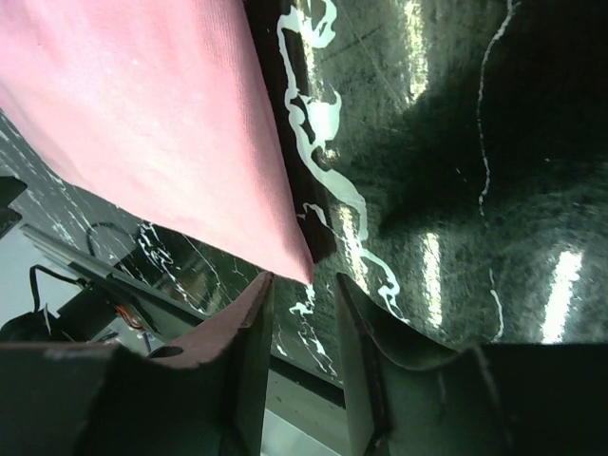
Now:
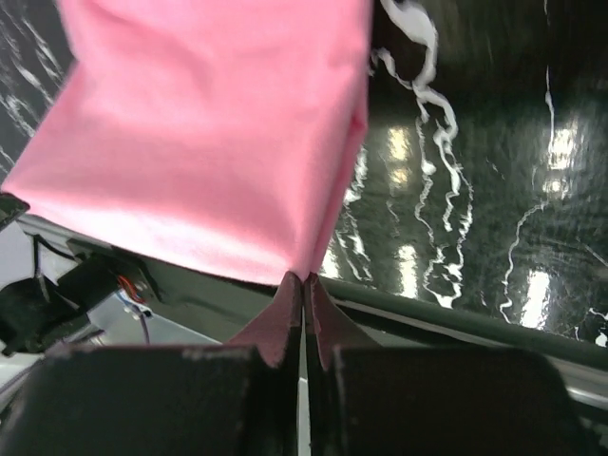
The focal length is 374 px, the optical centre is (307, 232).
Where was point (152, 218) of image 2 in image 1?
hidden
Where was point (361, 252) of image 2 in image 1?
[322, 352]
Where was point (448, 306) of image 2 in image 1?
hidden
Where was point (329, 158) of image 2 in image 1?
hidden
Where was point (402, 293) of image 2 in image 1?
hidden
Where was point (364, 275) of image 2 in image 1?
[329, 370]
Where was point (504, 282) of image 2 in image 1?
hidden
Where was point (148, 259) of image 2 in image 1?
[139, 295]
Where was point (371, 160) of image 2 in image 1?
[319, 288]
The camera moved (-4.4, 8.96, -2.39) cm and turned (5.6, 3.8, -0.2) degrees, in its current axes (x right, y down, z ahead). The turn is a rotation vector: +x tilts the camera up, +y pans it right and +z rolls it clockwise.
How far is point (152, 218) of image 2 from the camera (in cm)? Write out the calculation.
In image 1: hidden, so can't triangulate
Depth by eye ~ 19.3 cm
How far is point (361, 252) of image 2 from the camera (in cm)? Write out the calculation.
In image 1: (322, 352)
Lens distortion: small
Without the rotation = (322, 352) rotated by (-5.6, -3.8, 0.2) degrees = (297, 394)
Parallax in y = 394 - 252 = 142 px
Pixels from centre = 394 - 232 = 162 px
Depth = (focal length * move down - pixels from centre * move ahead) / parallax = (374 * 8.96 - 162 * (-2.39)) / 142 = (3351.04 - (-387.18)) / 142 = 3738.22 / 142 = 26.3 cm
